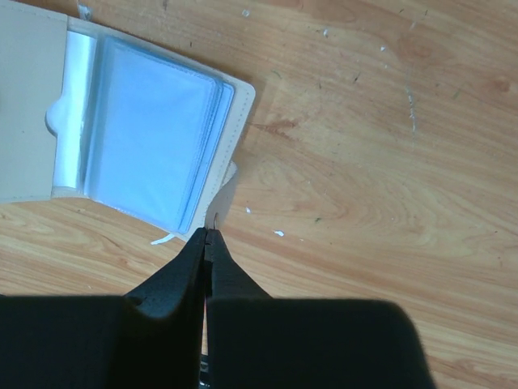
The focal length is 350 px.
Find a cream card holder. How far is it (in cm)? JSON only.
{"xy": [91, 117], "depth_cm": 19.1}
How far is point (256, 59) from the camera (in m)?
0.178
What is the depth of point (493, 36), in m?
0.164
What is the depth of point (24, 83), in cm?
17.1
